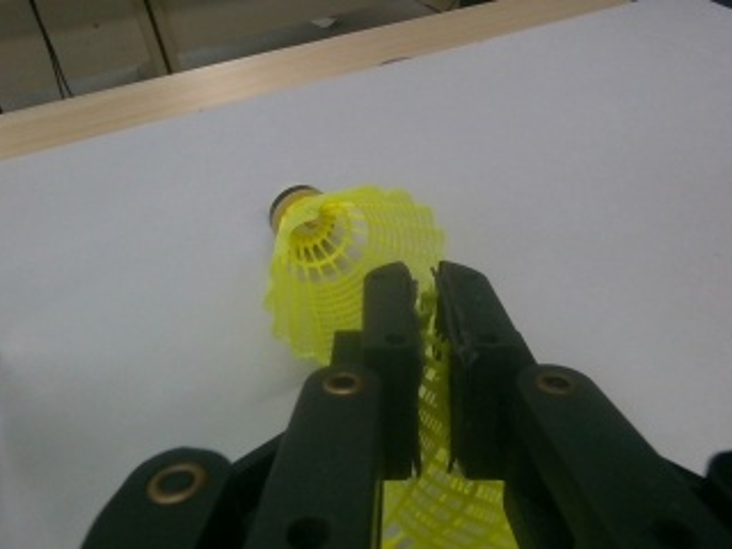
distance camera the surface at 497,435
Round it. Somewhere near 8 cm.
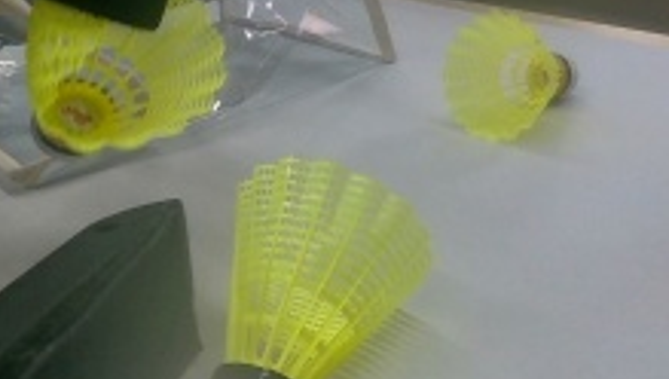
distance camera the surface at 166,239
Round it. Somewhere near 8 cm.
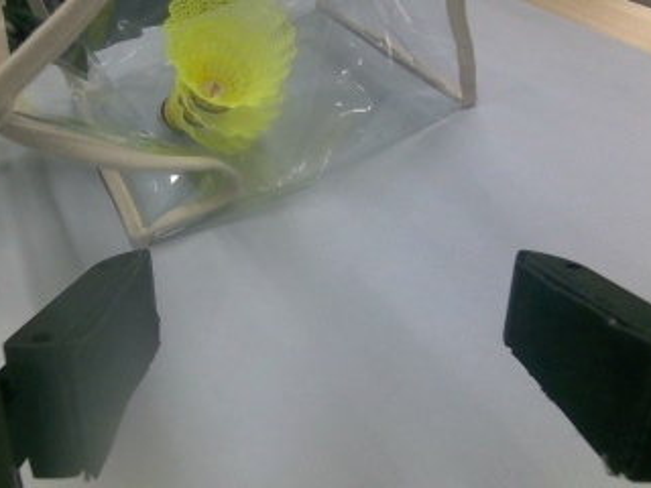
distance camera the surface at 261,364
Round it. Somewhere near 21 cm.
